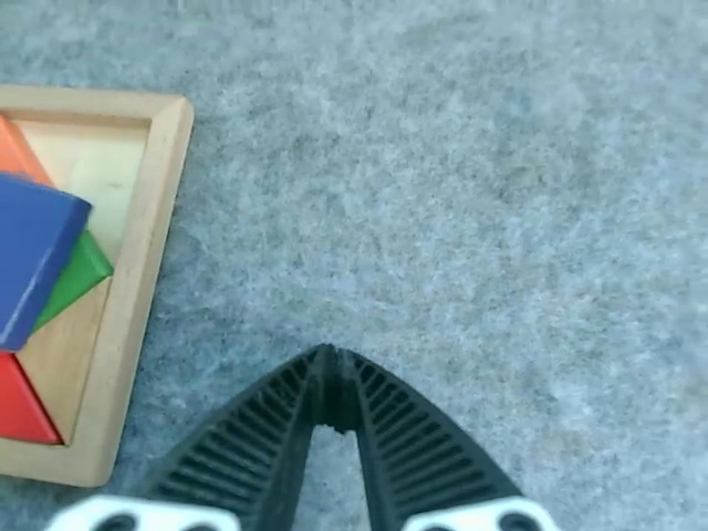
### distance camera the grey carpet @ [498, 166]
About 15.8cm.

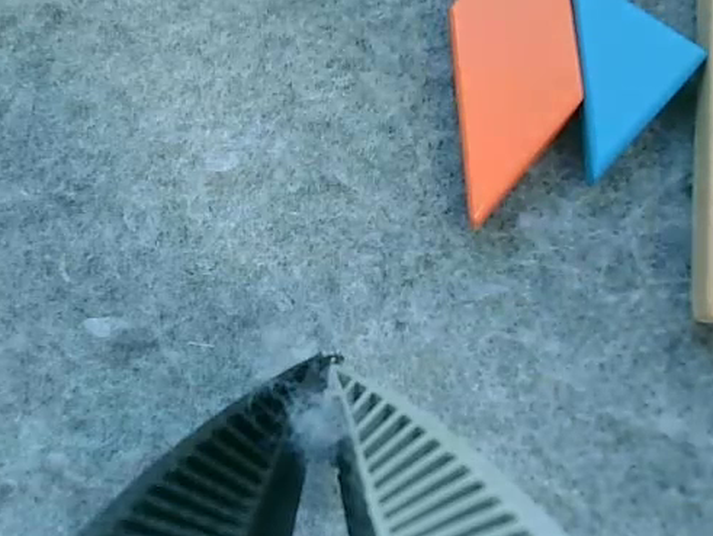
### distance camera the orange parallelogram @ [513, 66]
About 13.6cm.

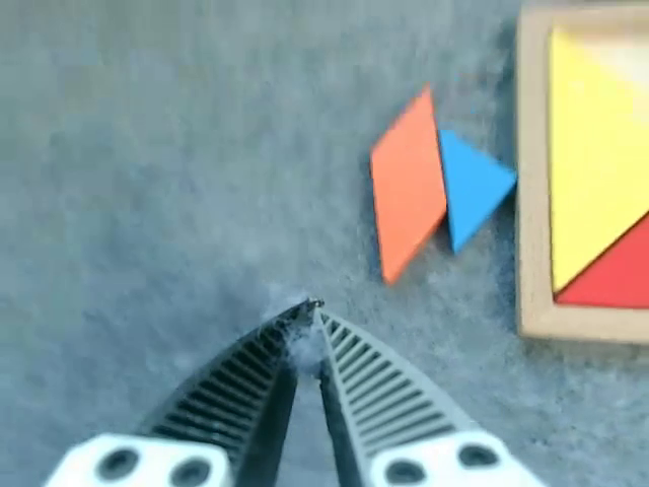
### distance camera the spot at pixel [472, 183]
About 16.6cm.

